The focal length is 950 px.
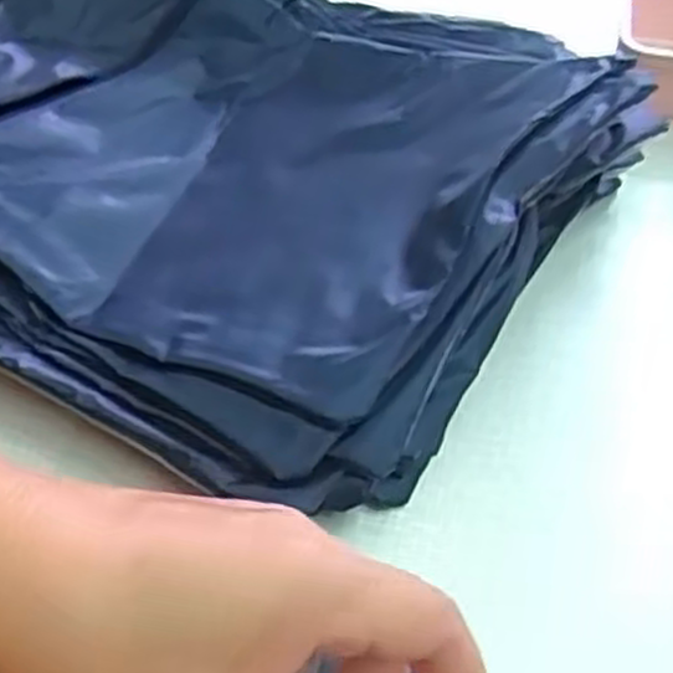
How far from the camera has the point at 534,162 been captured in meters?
0.459

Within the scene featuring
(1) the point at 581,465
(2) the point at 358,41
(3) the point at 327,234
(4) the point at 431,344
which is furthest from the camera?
(2) the point at 358,41

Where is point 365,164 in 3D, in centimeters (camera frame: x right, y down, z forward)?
(1.5, -8.9, 51.9)

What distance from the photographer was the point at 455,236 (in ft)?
1.401

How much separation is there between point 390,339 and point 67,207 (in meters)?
0.182

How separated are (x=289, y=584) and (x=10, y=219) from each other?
0.304 m

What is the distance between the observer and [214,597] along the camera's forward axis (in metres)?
0.193

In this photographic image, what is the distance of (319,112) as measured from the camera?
562 mm

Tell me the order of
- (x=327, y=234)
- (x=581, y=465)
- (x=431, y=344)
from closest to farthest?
(x=431, y=344), (x=581, y=465), (x=327, y=234)

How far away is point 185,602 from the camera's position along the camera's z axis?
0.626 feet

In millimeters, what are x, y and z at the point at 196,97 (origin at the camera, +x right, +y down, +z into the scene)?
(-82, -138, 573)

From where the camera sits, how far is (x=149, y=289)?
45.0 cm

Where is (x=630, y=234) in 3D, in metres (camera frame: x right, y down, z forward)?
(0.164, -0.056, 0.554)

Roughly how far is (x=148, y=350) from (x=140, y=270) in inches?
2.64

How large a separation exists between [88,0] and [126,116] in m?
0.097

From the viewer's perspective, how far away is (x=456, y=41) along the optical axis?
1.906ft

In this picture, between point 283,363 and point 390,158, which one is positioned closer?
point 283,363

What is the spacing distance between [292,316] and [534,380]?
126 millimetres

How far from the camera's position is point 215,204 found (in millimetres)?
509

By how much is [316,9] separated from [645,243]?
0.251 metres

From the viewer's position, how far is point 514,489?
422 millimetres

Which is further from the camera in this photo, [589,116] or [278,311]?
[589,116]

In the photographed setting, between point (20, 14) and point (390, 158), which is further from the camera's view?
point (20, 14)
